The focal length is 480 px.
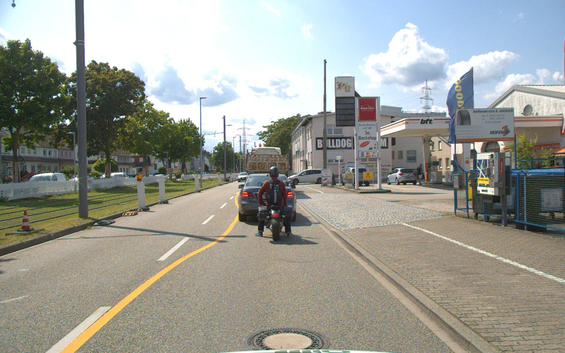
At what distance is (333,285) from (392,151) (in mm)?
62260

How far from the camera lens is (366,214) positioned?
16.2 m

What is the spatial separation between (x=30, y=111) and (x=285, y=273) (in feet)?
88.2

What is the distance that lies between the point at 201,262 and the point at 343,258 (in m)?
2.56

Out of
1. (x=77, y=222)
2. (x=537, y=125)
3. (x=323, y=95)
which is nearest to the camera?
(x=77, y=222)

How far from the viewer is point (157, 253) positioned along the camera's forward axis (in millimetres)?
9233

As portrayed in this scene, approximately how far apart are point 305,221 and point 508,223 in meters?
5.94

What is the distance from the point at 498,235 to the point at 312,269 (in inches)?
196

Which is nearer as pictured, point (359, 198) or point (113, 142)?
point (359, 198)

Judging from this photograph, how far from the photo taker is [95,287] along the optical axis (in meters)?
6.52

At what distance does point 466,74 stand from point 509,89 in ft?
77.6

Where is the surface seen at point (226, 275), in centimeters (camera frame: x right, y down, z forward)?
(-92, 147, 722)

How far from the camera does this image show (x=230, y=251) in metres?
9.38

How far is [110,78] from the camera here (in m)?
46.1

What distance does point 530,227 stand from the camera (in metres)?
11.3

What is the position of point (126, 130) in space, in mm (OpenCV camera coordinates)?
(-20102, -5192, 59644)

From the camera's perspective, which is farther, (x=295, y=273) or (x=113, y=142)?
(x=113, y=142)

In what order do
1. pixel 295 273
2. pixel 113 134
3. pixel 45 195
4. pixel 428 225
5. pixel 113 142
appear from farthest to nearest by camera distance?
pixel 113 142, pixel 113 134, pixel 45 195, pixel 428 225, pixel 295 273

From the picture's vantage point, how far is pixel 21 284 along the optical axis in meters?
6.88

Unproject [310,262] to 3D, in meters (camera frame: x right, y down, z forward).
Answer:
(0.39, 1.46, 8.16)

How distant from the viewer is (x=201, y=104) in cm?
4791

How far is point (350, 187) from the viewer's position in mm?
35016

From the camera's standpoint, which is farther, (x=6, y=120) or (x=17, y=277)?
(x=6, y=120)
